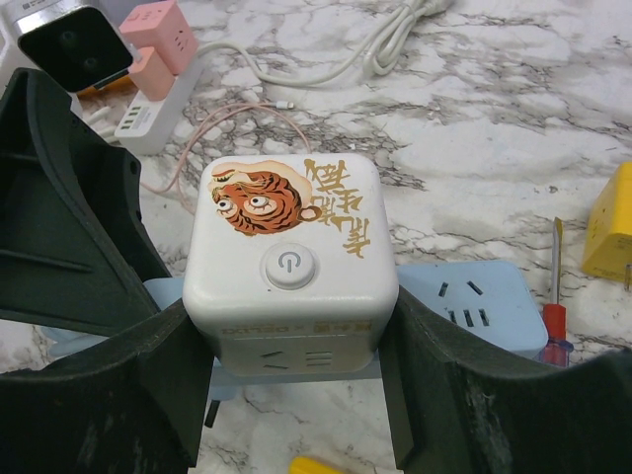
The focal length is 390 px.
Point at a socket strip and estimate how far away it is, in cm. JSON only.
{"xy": [474, 302], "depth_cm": 15.7}
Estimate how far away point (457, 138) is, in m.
0.370
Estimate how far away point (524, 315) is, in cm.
15.3
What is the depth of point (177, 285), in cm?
17.6
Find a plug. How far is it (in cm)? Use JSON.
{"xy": [289, 246], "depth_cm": 10.1}
